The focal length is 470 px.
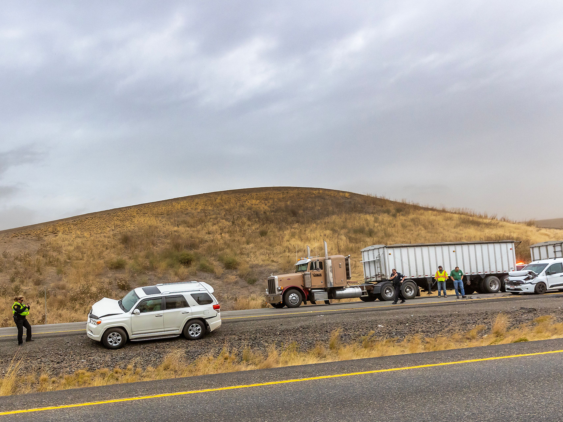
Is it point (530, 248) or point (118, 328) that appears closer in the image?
point (118, 328)

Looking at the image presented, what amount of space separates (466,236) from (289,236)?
2100 cm

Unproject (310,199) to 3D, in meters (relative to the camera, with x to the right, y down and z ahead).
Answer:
(4.56, -1.74, 73.02)

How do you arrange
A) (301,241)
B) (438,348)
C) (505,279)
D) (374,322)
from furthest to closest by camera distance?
(301,241) → (505,279) → (374,322) → (438,348)

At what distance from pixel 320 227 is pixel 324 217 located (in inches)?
217

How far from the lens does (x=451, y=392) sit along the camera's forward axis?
6985mm

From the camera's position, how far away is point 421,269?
2804cm

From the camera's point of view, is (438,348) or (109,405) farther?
(438,348)

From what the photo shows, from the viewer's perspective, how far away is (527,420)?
559 cm

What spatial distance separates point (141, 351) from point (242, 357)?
10.5 feet

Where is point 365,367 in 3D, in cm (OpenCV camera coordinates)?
(170, 315, 933)

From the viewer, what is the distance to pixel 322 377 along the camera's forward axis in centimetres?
865

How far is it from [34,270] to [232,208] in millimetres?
30652

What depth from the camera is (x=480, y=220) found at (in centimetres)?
6318

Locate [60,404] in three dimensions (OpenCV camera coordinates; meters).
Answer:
(-3.56, 3.13, 7.65)

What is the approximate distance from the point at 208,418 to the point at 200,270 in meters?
38.1

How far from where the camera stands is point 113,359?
543 inches

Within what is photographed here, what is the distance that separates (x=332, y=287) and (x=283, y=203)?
149 feet

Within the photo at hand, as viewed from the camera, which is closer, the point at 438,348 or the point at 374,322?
the point at 438,348

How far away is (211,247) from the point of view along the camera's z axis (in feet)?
165

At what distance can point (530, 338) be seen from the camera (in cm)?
1350

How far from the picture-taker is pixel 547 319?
1716 cm

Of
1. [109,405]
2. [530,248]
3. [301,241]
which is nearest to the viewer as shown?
[109,405]
